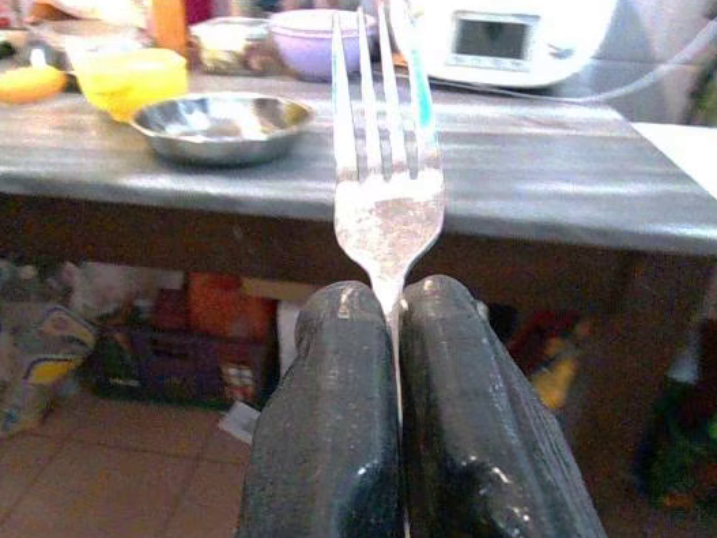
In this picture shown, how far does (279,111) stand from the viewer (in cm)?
53.0

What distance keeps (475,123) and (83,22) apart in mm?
541

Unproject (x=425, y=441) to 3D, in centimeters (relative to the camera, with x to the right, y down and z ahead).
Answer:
(0.8, 2.0, 6.6)

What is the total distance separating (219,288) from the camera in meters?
1.078

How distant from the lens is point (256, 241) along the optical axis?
469 mm

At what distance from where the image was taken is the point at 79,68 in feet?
1.745

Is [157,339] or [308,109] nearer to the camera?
[308,109]

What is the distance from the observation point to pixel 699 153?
1.864 feet

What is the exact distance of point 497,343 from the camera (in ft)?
0.252

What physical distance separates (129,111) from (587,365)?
49.0 centimetres

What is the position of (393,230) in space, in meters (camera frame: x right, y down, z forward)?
(0.007, -0.008, 0.113)

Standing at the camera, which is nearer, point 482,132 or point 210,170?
point 210,170

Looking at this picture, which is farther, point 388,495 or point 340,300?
point 340,300

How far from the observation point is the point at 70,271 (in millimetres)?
1089

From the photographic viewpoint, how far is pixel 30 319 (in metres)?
1.016

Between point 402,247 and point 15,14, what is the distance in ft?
3.850

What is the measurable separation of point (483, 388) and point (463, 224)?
13.71 inches

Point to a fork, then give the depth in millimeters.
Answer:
[389,214], 116 millimeters
